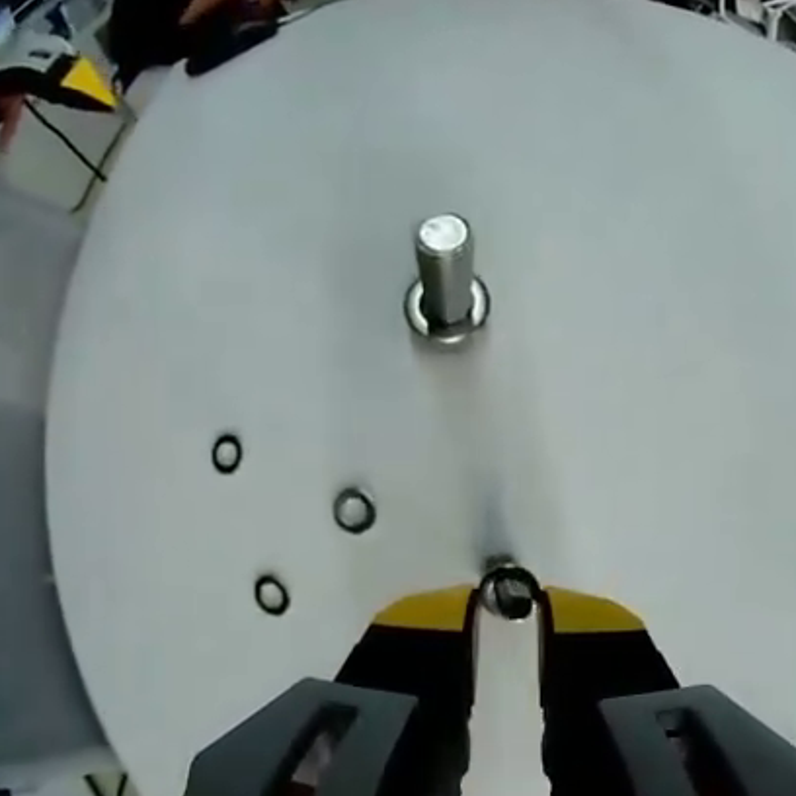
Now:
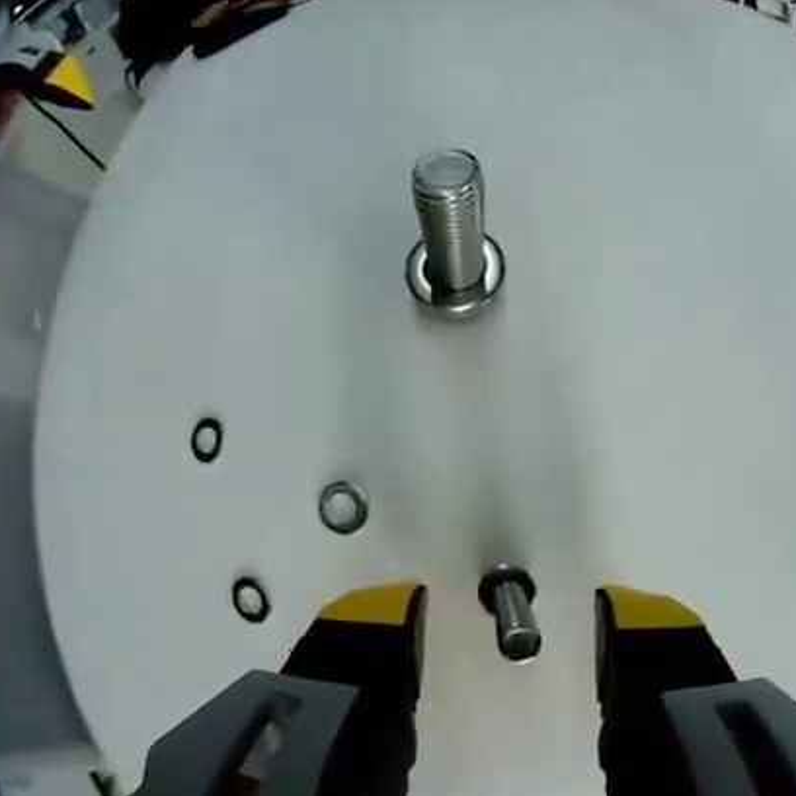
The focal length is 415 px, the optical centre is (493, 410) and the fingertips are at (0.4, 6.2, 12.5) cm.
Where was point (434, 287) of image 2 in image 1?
[429, 322]
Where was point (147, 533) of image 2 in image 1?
[169, 540]
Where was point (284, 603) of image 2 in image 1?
[301, 596]
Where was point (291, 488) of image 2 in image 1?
[307, 495]
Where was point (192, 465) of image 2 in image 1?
[212, 476]
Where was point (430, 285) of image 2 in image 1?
[426, 320]
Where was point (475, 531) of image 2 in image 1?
[472, 530]
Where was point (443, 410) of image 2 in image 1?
[440, 427]
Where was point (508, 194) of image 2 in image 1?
[490, 218]
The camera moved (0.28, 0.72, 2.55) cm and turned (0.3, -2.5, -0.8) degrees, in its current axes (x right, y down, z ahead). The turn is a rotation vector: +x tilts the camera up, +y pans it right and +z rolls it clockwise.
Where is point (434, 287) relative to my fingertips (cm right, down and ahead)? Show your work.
Match in image 1: (429, 322)
Lens distortion: small
Corrected for the turn = (429, 322) rotated by (-0.3, 2.5, 0.8) degrees = (449, 324)
Disparity in y = 324 - 287 = 37 px
Pixels from centre = 324 - 410 = -86 px
Depth = (focal length * move down - pixels from centre * move ahead) / disparity = (415 * 0.72 - (-86) * 2.55) / 37 = (298.8 - (-219.3)) / 37 = 518.1 / 37 = 14.0 cm
Right of the camera ≈ -2.1 cm
Down from the camera ≈ -4.3 cm
Offset = (right, down, depth) - fingertips = (-2.1, -4.3, 14.0) - (0.4, 6.2, 12.5) = (-2.5, -10.5, 1.5) cm
Between the fingers? no
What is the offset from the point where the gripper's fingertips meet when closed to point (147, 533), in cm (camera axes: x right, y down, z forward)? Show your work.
Match in image 1: (169, 540)
Lens distortion: too large to triangulate
Estimated depth ≈ 13.7 cm
Right of the camera ≈ -16.2 cm
Down from the camera ≈ 5.8 cm
Offset = (right, down, depth) - fingertips = (-16.2, 5.8, 13.7) - (0.4, 6.2, 12.5) = (-16.6, -0.4, 1.2) cm
Between the fingers? no
